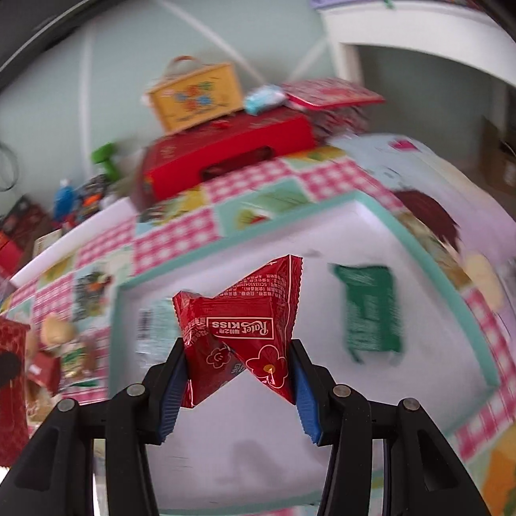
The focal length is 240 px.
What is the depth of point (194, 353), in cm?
10.5
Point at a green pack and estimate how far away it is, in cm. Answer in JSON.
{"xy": [373, 321], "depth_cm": 14.5}
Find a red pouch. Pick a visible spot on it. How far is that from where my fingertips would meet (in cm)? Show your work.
Where the fingertips would meet: pixel (238, 347), depth ≈ 12.9 cm
Red pouch: pixel (241, 328), depth ≈ 10.4 cm
Forward = object depth − fingertip depth = 10.4 − 12.9 = -2.5 cm
Right of the fingertips ≈ 0.1 cm
Down from the fingertips ≈ -1.5 cm
Straight-line distance = √(forward² + right² + down²) = √((-2.5)² + 0.1² + (-1.5)²) = 2.9 cm
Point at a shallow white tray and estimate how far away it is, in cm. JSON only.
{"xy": [236, 454], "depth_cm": 14.5}
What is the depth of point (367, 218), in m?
0.229
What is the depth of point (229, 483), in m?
0.132
